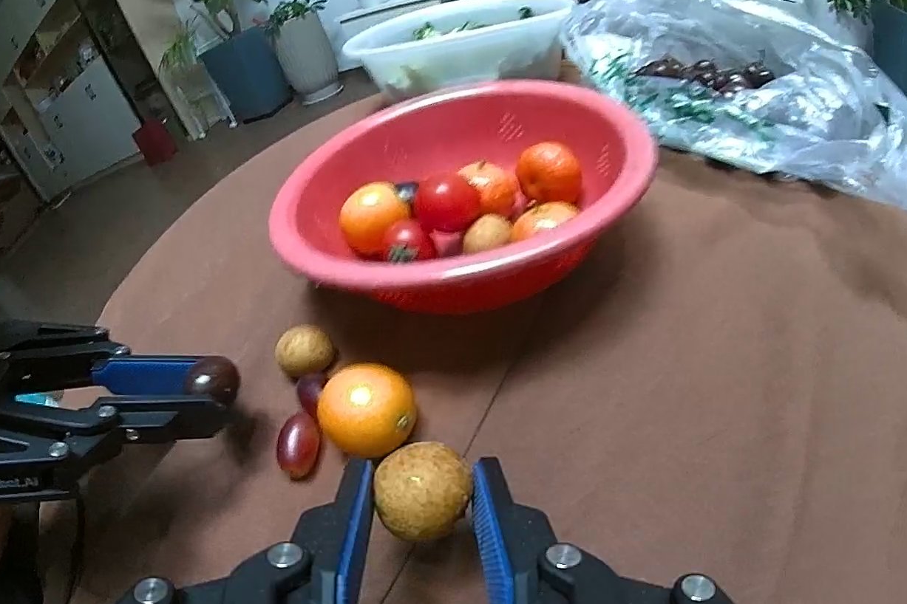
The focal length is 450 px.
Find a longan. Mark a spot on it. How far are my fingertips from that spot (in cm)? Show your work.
Where the fingertips would meet: at (424, 481), depth ≈ 12.9 cm
Longan: at (421, 491), depth ≈ 10.7 cm
Forward = object depth - fingertip depth = 10.7 - 12.9 = -2.2 cm
Right of the fingertips ≈ -0.1 cm
Down from the fingertips ≈ -0.4 cm
Distance = sqrt(forward^2 + right^2 + down^2) = sqrt((-2.2)^2 + (-0.1)^2 + (-0.4)^2) = 2.2 cm
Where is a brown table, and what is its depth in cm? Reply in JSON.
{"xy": [752, 399], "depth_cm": 14.2}
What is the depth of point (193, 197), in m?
1.79
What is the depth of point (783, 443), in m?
0.13
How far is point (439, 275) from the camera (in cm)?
14.6
